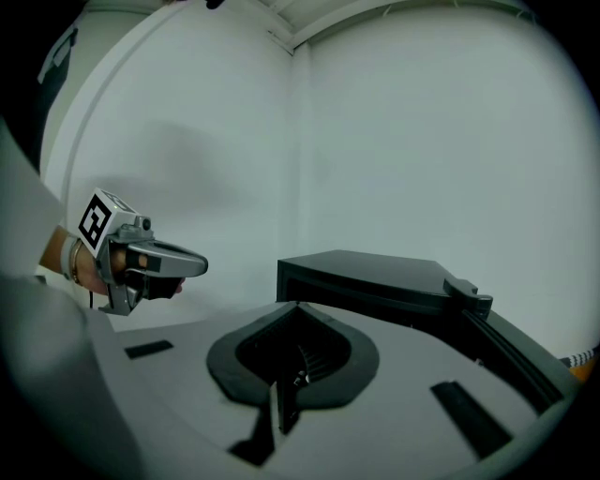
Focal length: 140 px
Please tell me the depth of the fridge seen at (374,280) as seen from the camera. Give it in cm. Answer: Around 21.4 centimeters.
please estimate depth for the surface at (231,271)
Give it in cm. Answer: Around 58.5 centimeters.
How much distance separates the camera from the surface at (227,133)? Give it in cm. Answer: Around 51.3 centimeters.
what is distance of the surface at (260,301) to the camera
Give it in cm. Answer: Around 70.3 centimeters.
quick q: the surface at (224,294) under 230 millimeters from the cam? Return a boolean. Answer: False
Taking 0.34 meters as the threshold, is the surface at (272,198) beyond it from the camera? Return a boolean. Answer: True
